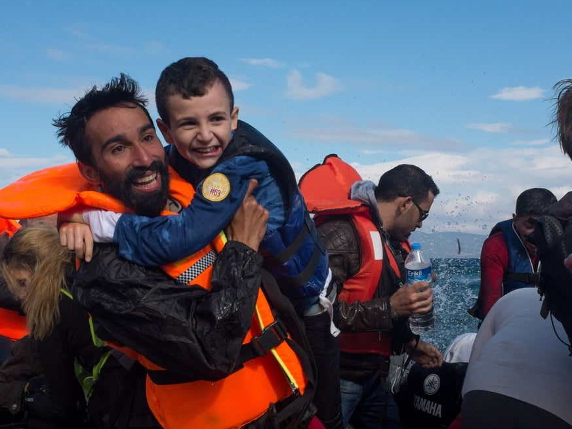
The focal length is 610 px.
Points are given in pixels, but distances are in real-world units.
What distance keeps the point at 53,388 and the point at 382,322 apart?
6.51ft

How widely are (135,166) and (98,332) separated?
699 mm

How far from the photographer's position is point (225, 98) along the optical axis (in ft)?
9.51

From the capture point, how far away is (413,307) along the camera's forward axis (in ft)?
12.7

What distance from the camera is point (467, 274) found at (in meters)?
48.6

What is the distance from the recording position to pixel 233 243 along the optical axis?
232cm

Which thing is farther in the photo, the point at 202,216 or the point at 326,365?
the point at 326,365

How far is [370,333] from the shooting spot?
161 inches

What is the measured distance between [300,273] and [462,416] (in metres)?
0.98

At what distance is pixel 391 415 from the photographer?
4435 millimetres

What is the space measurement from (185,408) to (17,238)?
2136 mm

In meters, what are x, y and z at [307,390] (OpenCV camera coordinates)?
(0.09, 0.72, 2.51)

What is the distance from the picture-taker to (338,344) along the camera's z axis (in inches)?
128

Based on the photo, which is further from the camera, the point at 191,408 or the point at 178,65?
the point at 178,65

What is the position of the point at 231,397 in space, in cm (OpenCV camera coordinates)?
(-21, 70, 233)

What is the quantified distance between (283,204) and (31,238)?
1986 mm

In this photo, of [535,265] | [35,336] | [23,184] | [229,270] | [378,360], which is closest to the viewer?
[229,270]

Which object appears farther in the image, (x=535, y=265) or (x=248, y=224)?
(x=535, y=265)

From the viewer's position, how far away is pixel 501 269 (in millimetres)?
5922

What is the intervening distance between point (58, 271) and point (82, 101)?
1.17 meters

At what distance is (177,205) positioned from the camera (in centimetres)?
263

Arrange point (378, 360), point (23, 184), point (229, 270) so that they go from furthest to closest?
1. point (378, 360)
2. point (23, 184)
3. point (229, 270)

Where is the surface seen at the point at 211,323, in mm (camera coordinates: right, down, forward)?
(-262, 381, 2143)
